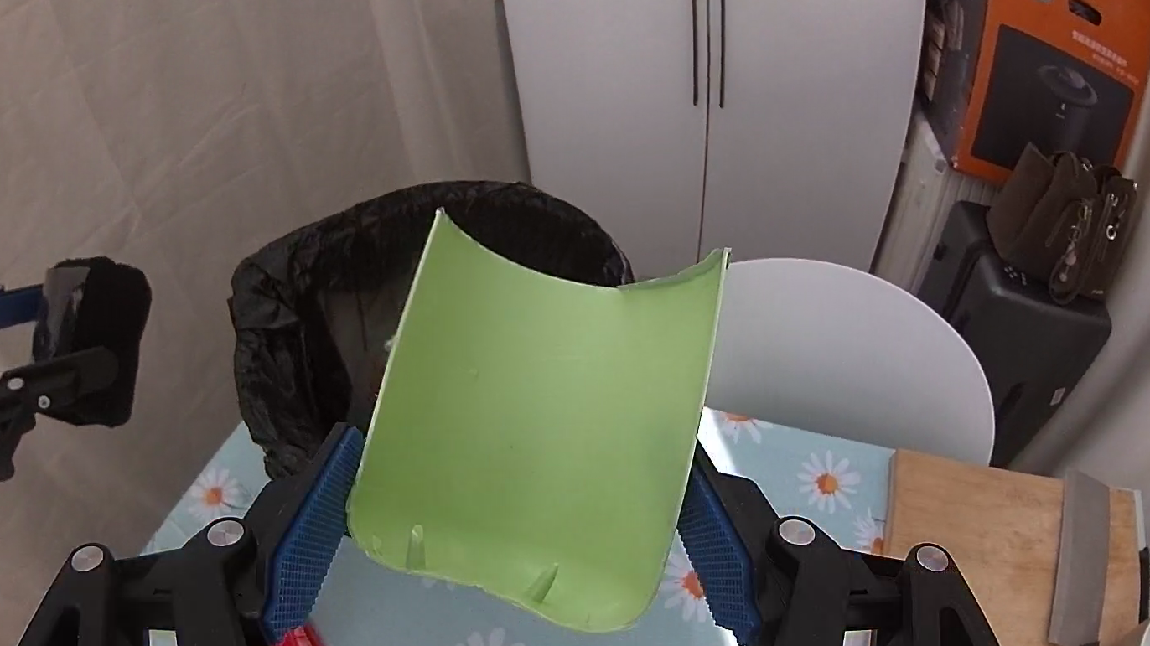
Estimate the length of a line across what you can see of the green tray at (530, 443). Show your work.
Physical span ≈ 6.6 cm
Edge pixels: (388, 365), (691, 452)
Span in the image = sqrt((691 - 388)^2 + (452 - 365)^2) = 315 px
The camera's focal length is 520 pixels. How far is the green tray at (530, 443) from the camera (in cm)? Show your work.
Depth = focal length * physical span / span in the image = 520 * 6.6 / 315 = 10.9 cm
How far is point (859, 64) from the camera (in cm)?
82.7
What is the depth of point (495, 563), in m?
0.099
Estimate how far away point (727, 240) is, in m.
1.303
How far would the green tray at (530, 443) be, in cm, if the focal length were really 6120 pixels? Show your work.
Depth = focal length * physical span / span in the image = 6120 * 6.6 / 315 = 128.2 cm
